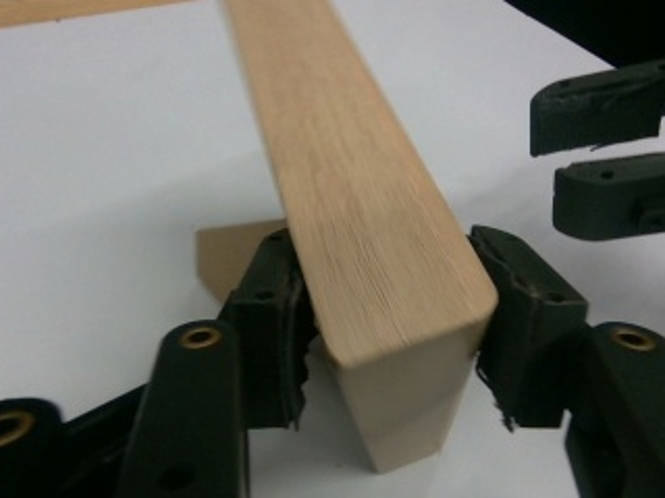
**Question:** So how far is the surface at (119,436) from the surface at (48,144) (meters)? Leave out the unit.
**Answer:** 0.22

**Question:** So how far is the surface at (36,223) from the surface at (192,121) (meters)? Leave out the unit.
**Answer:** 0.10

**Question:** So how far is the surface at (537,204) from the surface at (520,140) (meters)? Leave out the unit.
**Answer:** 0.06

**Question:** Camera-to-surface at (36,223) range (meters)? Leave out the unit.
**Answer:** 0.21

**Question:** Is the surface at (520,140) farther from the camera than the surface at (48,144), or is it the other way around?
**Answer:** surface at (520,140)

**Question:** What's the distance from my viewpoint to the surface at (119,436) (meters)? Leave out the unit.
**Answer:** 0.07

**Question:** Guess how far the surface at (537,204) is from the lens. In meters, please. Leave out the unit.
**Answer:** 0.28

**Question:** What distance is the surface at (208,202) from the camera at (meters)? Leave out the unit.
**Answer:** 0.23

